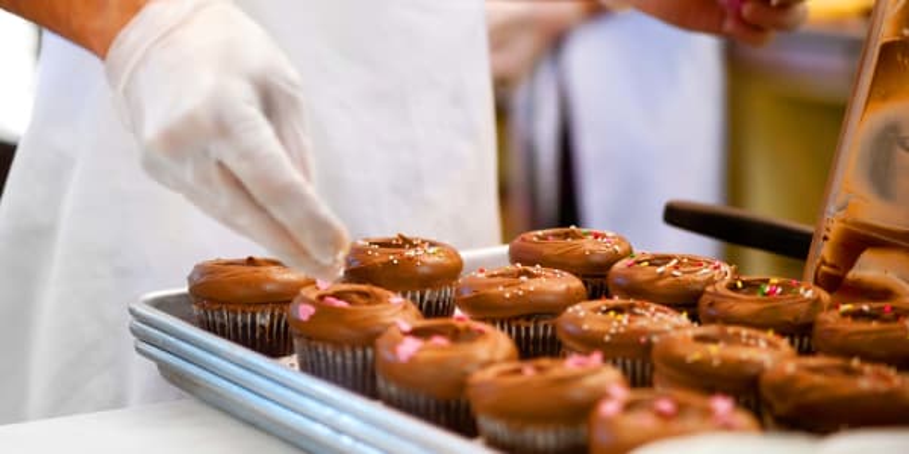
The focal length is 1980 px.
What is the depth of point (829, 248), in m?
1.14
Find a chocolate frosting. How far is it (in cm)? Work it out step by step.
Pixel: (541, 389)
Endpoints: (467, 394), (624, 385)
Span in the image = sqrt((624 - 467)**2 + (394 - 385)**2) = 157 px
True span ~ 7.3 cm
Distance from the camera = focal length * true span / span in the image = 1980 * 7.3 / 157 = 92.1 cm
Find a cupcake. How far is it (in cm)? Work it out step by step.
Pixel: (437, 366)
Endpoints: (377, 386), (512, 342)
Span in the image = sqrt((512 - 377)**2 + (386 - 342)**2) = 142 px
True span ~ 6.9 cm
Distance from the camera = focal length * true span / span in the image = 1980 * 6.9 / 142 = 96.2 cm
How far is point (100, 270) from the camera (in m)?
1.28
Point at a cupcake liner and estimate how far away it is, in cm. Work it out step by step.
Pixel: (427, 406)
Endpoints: (376, 386), (476, 429)
Span in the image = sqrt((476 - 376)**2 + (429 - 386)**2) = 109 px
True span ~ 5.3 cm
Distance from the camera = focal length * true span / span in the image = 1980 * 5.3 / 109 = 96.3 cm
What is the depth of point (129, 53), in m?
1.03
